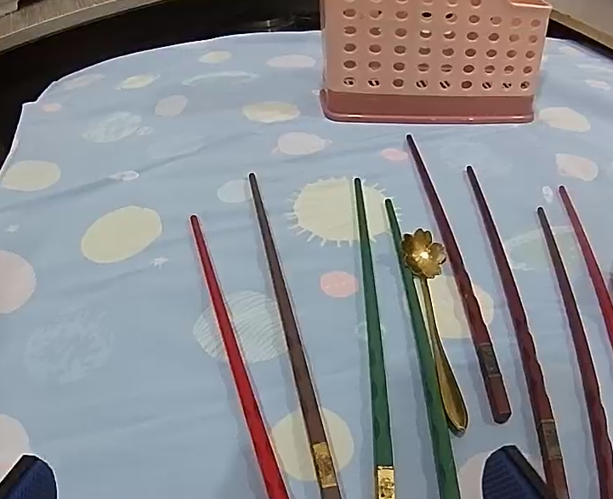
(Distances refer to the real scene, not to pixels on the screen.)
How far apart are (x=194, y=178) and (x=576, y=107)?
0.36m

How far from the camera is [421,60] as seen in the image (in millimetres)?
382

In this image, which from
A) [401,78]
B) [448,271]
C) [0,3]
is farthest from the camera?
[0,3]

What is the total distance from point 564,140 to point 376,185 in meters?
0.18

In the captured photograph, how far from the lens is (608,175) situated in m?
0.36

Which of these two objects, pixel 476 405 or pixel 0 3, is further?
pixel 0 3

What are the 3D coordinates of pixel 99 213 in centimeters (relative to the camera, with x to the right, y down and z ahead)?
(-13.7, -2.6, 33.0)

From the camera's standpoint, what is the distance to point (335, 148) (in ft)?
1.24

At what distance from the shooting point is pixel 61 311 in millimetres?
264

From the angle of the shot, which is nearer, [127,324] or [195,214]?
[127,324]

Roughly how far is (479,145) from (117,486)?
339mm

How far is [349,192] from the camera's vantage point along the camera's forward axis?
1.109 ft

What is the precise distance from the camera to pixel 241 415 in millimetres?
218

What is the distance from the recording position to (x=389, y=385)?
0.751ft

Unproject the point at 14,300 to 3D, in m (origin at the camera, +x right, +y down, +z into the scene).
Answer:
(-0.168, 0.026, 0.268)

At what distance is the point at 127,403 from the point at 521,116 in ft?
1.26

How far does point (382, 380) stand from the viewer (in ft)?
0.74

